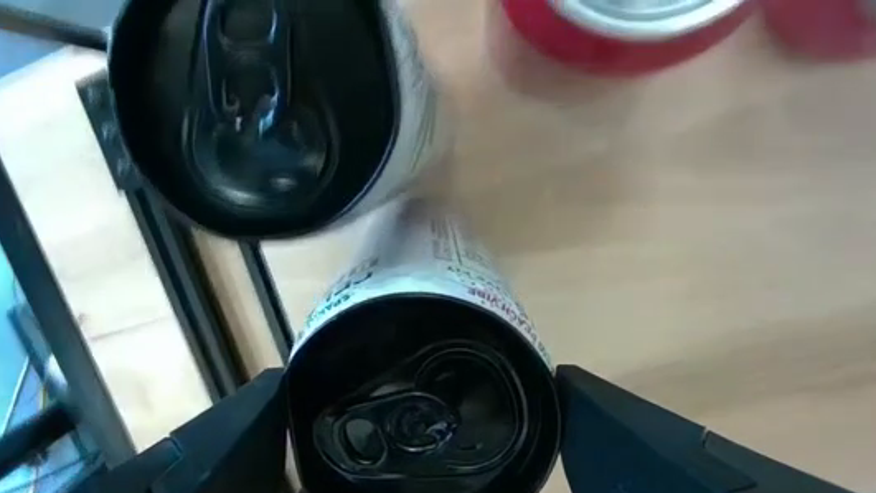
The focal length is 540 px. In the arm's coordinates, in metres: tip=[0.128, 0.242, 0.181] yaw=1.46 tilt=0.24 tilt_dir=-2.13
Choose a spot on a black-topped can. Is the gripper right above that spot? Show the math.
Black-topped can: pixel (426, 406)
Where the gripper would land: (422, 394)
Gap right in the picture ≈ 0.002 m
Gap up in the picture ≈ 0.001 m
Picture right, in the arm's axes = (cos(yaw), sin(yaw)) = (cos(1.46), sin(1.46)) = (0.111, 0.994)
Picture up, in the arm's axes = (-sin(yaw), cos(yaw)) = (-0.994, 0.111)
Move = gap right · picture right + gap up · picture up = 0.002 · (0.111, 0.994) + 0.001 · (-0.994, 0.111) = (-0.001, 0.002) m
New position = tip + move = (0.128, 0.242) + (-0.001, 0.002) = (0.127, 0.244) m
Length of the move = √((-0.001)² + 0.002²) = 0.002 m
Lined up (within 0.02 m)? 0.002 < 0.02, so yes
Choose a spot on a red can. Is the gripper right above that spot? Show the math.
Red can: pixel (621, 38)
Where the gripper would land: (422, 394)
Gap right in the picture ≈ 0.036 m
Gap up in the picture ≈ 0.070 m
Picture right, in the arm's axes = (cos(yaw), sin(yaw)) = (cos(1.46), sin(1.46)) = (0.111, 0.994)
Picture up, in the arm's axes = (-sin(yaw), cos(yaw)) = (-0.994, 0.111)
Move = gap right · picture right + gap up · picture up = 0.036 · (0.111, 0.994) + 0.070 · (-0.994, 0.111) = (-0.066, 0.044) m
New position = tip + move = (0.128, 0.242) + (-0.066, 0.044) = (0.062, 0.286) m
Length of the move = √((-0.066)² + 0.044²) = 0.079 m
Lined up (within 0.02 m)? 0.079 ≥ 0.02, so no
